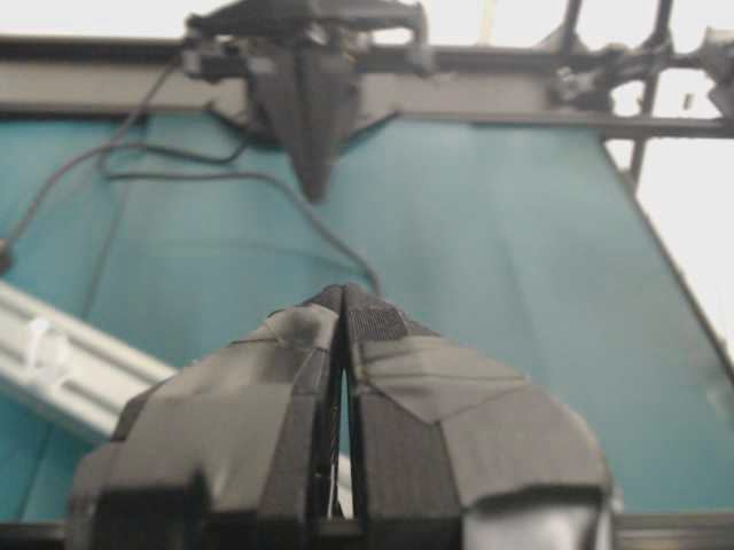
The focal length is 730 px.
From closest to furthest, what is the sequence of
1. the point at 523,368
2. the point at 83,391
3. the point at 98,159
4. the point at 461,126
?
the point at 83,391
the point at 523,368
the point at 98,159
the point at 461,126

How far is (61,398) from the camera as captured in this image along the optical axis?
452 millimetres

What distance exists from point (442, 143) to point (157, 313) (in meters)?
0.351

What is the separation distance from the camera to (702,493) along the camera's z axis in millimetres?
453

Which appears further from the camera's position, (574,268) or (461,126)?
(461,126)

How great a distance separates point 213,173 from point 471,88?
332mm

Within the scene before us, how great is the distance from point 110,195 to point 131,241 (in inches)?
2.85

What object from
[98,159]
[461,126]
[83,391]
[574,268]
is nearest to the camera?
[83,391]

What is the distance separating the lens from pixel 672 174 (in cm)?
73.0

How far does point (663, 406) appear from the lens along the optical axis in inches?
19.88

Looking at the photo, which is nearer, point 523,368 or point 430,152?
point 523,368

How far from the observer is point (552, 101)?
0.830m

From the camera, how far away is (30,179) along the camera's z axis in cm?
66.7

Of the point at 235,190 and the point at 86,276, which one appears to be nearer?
the point at 86,276

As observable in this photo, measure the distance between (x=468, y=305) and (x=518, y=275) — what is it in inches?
2.33

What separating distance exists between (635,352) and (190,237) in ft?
1.196

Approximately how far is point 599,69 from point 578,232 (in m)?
0.296

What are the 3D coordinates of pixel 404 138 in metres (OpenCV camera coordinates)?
(0.052, -0.135, 0.753)

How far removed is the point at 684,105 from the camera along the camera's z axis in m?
0.837

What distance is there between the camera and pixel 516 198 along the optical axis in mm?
681

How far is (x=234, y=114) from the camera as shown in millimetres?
737

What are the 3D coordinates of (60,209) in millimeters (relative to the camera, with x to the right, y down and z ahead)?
(-255, -52, 635)

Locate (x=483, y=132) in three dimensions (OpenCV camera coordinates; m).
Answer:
(0.137, -0.144, 0.770)
